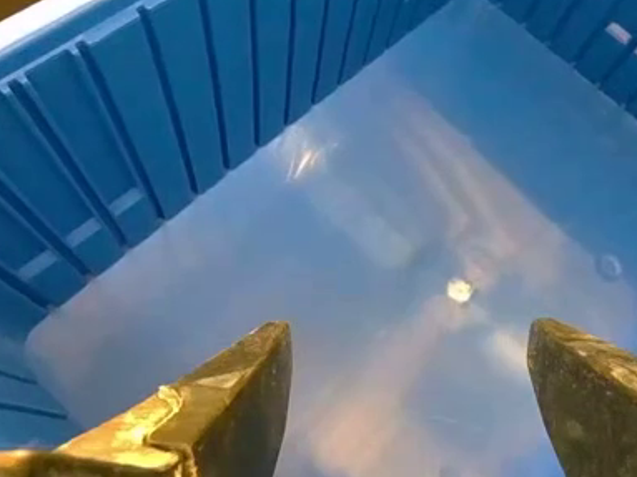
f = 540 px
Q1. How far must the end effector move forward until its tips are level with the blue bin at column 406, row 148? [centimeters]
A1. 28.9 centimeters

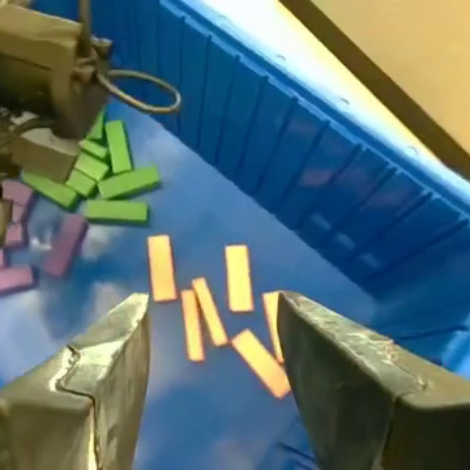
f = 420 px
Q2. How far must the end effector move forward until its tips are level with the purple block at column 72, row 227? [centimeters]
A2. 38.5 centimeters

